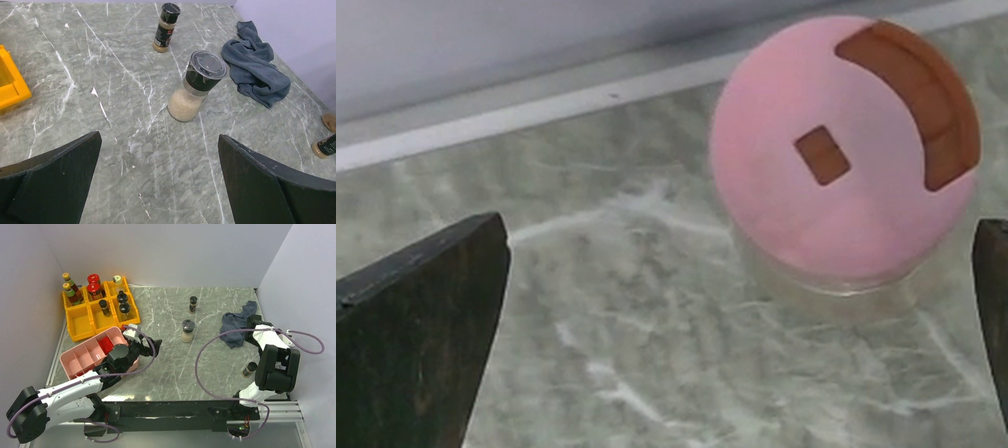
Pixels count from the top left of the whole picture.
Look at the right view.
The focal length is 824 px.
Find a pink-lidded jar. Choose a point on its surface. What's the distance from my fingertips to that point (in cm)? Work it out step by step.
Where the fingertips would meet: at (735, 241), depth ≈ 14.9 cm
Pink-lidded jar: at (844, 155), depth ≈ 14.0 cm
Ahead = object depth - fingertip depth = 14.0 - 14.9 = -0.9 cm
Right of the fingertips ≈ 1.9 cm
Down from the fingertips ≈ -1.6 cm
Total distance = √(ahead² + right² + down²) = √((-0.9)² + 1.9² + (-1.6)²) = 2.6 cm
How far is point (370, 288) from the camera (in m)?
0.107
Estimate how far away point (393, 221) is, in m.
0.259
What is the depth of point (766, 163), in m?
0.141
